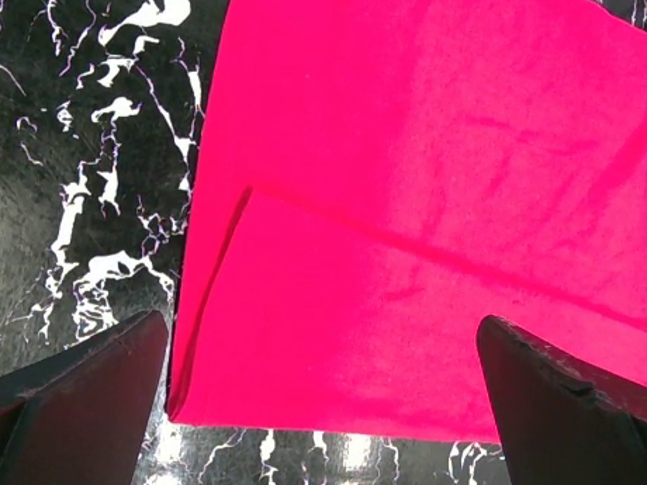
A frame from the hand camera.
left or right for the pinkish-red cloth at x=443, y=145 right
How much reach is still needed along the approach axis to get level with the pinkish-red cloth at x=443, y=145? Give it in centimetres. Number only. 19.7
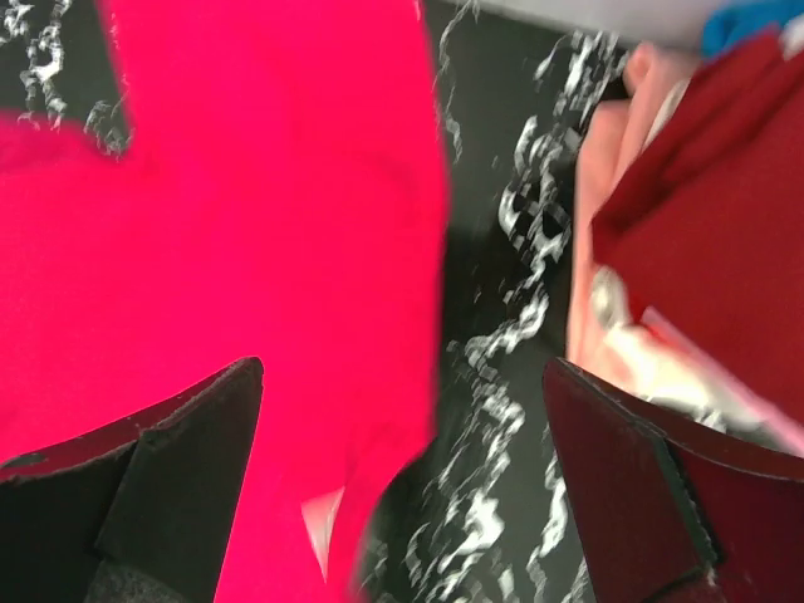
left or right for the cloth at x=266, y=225 left
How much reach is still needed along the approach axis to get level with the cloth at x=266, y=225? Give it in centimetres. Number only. 15.5
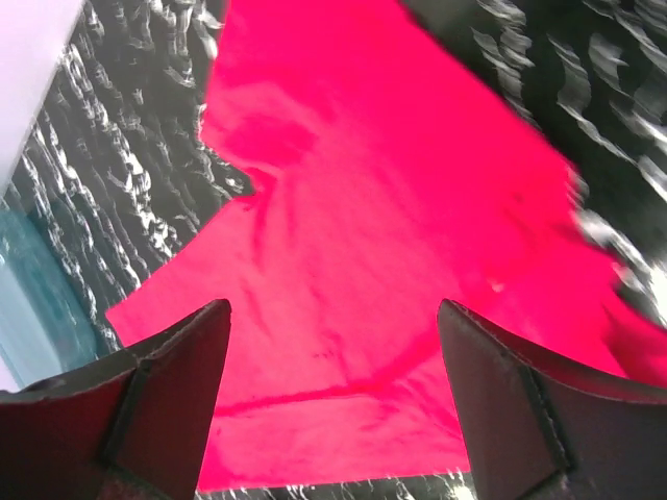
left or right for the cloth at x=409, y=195 right
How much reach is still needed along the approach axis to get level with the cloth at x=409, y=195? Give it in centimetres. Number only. 15.8
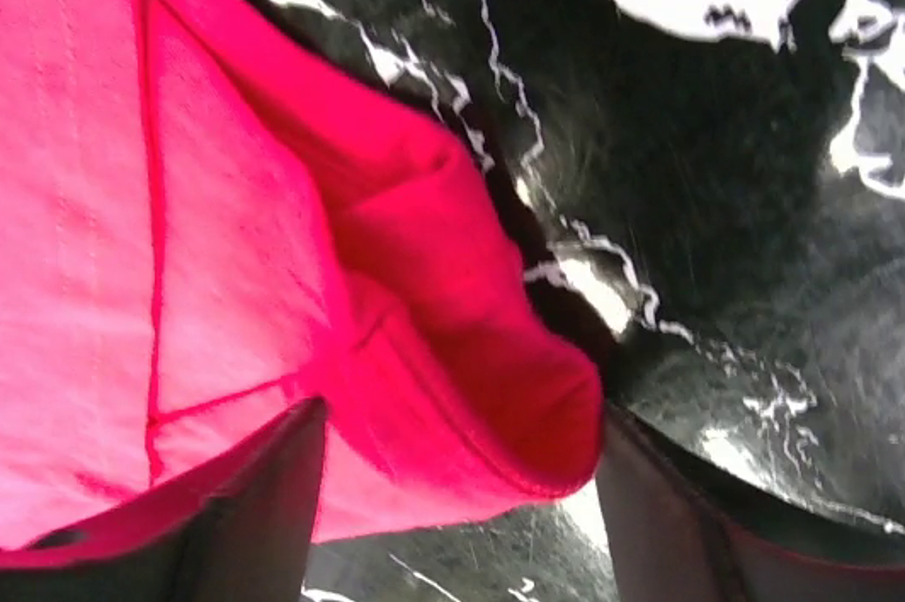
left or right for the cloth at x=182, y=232 left
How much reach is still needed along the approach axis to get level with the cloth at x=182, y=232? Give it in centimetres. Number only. 2.5
